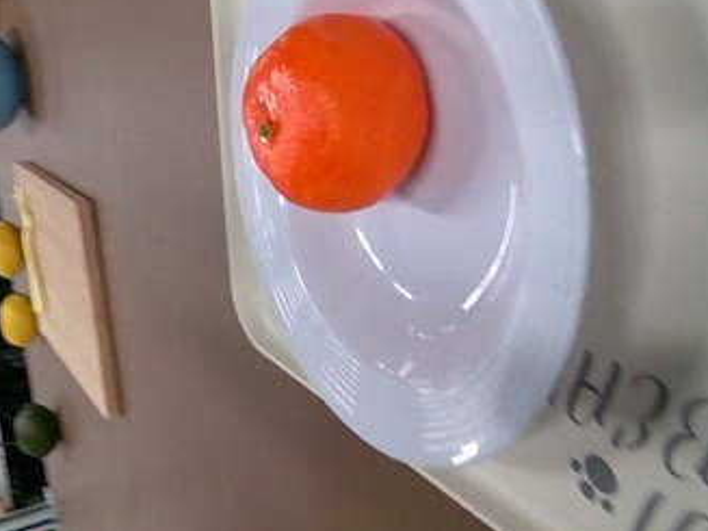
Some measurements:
Direction in the image for moving the plate @ (429, 304) to the orange @ (338, 102)? Answer up or down. Answer: up
Is the orange @ (338, 102) less than 4.9 in wide? Reply YES or NO. Answer: YES
